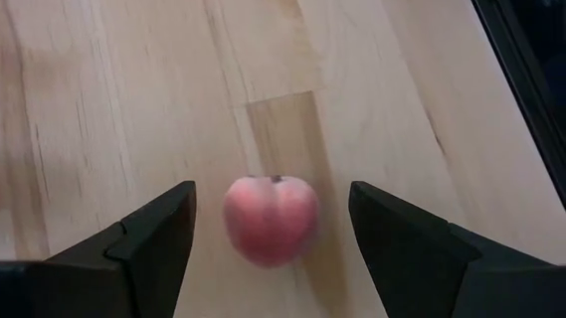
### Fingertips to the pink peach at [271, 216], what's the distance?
7 millimetres

